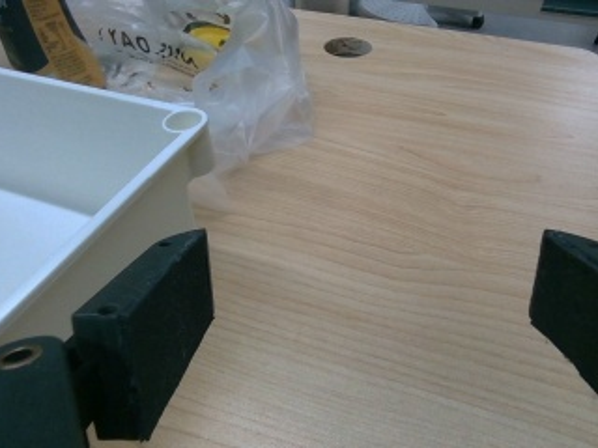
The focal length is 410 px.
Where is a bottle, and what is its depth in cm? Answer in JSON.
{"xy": [49, 51], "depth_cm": 30.5}
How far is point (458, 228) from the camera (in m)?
0.244
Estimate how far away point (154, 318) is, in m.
0.070
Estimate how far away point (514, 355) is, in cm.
18.8
